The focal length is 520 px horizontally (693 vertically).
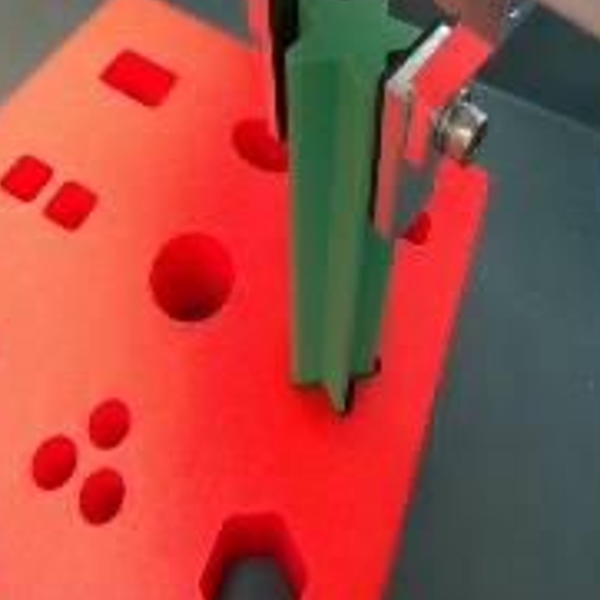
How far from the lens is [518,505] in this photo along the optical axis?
0.823ft

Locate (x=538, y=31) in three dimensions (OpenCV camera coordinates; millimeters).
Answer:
(163, -137, 339)

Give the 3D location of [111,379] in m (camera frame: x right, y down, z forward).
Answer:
(-0.073, 0.023, 0.205)

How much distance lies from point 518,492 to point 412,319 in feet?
0.297

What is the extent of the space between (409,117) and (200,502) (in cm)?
12.7

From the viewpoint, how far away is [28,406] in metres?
0.197

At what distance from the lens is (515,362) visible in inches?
11.16

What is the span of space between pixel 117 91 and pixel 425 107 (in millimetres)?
226

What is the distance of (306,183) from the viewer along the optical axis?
14.3 centimetres

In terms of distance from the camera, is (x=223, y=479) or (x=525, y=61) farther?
(x=525, y=61)

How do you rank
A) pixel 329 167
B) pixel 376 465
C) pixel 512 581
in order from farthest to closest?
pixel 512 581 → pixel 376 465 → pixel 329 167

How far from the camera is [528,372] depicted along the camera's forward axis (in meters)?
0.282

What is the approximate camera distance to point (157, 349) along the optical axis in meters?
0.211

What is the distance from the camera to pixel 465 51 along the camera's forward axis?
0.104m

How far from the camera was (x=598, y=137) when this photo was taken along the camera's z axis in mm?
368

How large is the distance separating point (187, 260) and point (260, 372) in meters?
0.062

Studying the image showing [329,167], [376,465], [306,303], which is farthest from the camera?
[376,465]

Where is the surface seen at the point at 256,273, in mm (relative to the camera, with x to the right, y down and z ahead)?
(-19, -9, 230)

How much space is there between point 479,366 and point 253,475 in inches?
5.78

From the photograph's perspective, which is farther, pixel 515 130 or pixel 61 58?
pixel 515 130

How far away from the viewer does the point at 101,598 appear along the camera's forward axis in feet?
0.560

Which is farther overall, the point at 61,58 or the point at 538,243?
the point at 538,243
